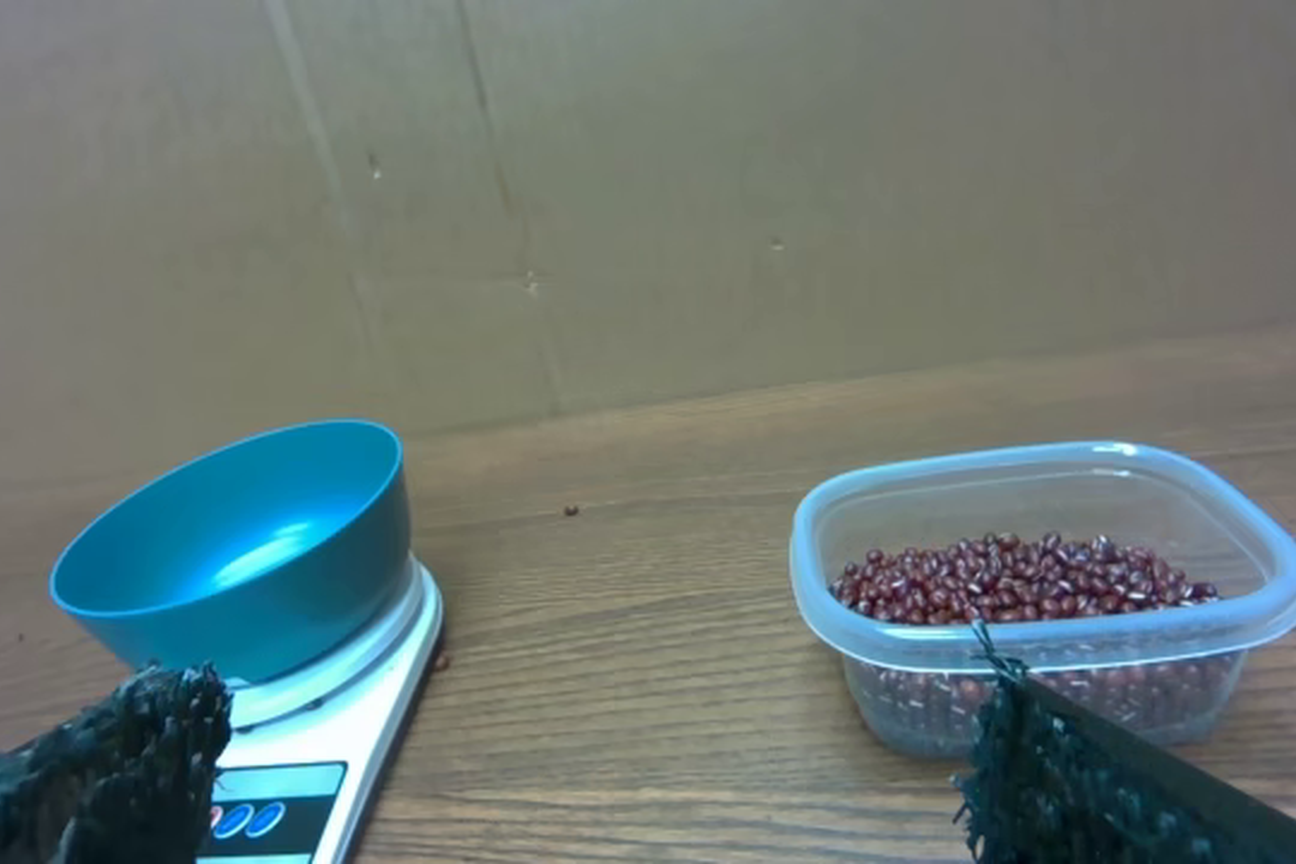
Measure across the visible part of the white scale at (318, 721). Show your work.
Physical size ≈ 7.3 cm
Edge pixels: (244, 684), (391, 748)
Apparent size = √((391 - 244)² + (748 - 684)²) = 160 px
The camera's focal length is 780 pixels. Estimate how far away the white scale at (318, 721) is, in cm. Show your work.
Depth = focal length × physical size / apparent size = 780 × 7.3 / 160 = 35.6 cm
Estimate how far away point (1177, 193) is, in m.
0.515
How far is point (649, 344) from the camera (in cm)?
62.1
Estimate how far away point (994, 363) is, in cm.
57.6
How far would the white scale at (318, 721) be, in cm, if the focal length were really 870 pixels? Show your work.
Depth = focal length × physical size / apparent size = 870 × 7.3 / 160 = 39.7 cm
